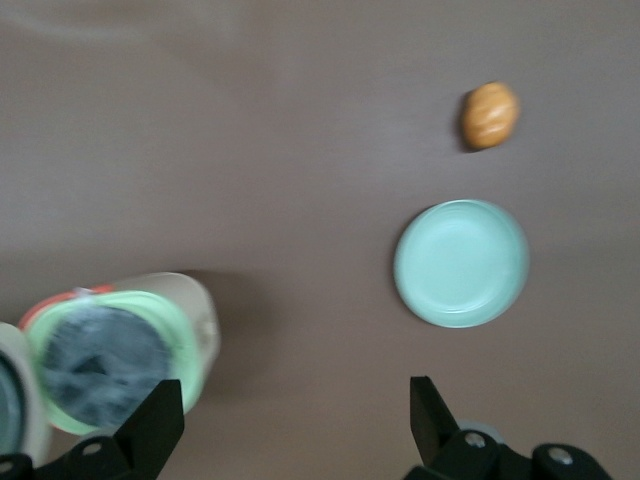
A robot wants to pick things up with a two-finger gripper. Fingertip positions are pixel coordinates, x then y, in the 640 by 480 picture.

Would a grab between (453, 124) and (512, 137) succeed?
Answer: Yes

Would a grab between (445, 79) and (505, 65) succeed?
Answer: No

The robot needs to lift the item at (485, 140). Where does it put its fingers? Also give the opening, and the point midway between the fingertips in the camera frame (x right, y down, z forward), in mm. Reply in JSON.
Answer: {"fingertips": [[460, 101], [513, 126]], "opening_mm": 87, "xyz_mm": [233, -182, 549]}

